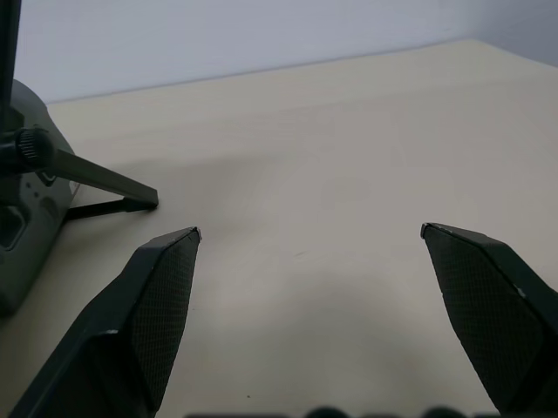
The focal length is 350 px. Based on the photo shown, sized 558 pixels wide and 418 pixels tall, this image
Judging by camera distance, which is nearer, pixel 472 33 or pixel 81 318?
pixel 81 318

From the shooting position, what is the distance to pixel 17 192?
0.158 metres

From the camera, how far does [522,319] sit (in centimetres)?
6.2

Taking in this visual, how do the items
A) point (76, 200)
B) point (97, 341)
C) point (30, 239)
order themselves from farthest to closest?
point (76, 200) → point (30, 239) → point (97, 341)

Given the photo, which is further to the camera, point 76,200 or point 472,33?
point 472,33

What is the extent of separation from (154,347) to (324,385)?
0.075 meters

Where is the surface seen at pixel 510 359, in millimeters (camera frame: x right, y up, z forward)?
(45, -29, 66)

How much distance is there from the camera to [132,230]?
0.703 ft

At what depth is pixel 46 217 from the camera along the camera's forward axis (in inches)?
8.20

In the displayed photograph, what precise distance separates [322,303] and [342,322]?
0.50 inches

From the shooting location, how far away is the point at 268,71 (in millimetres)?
451

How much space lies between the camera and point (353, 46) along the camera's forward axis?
45.6cm

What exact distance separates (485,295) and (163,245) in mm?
72

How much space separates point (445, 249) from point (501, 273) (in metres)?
0.023

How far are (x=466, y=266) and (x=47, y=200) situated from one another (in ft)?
0.749

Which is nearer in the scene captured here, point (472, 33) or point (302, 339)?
point (302, 339)

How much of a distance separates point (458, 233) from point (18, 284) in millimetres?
206

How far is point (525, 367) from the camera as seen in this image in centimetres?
6.2

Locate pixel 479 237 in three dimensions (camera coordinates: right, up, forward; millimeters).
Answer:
(49, -7, 82)

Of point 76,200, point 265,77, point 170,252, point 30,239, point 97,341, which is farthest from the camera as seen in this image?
point 265,77

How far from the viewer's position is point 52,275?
0.190m

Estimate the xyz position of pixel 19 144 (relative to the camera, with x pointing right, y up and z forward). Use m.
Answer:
(-0.080, 0.021, 0.107)

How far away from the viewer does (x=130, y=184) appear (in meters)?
0.186
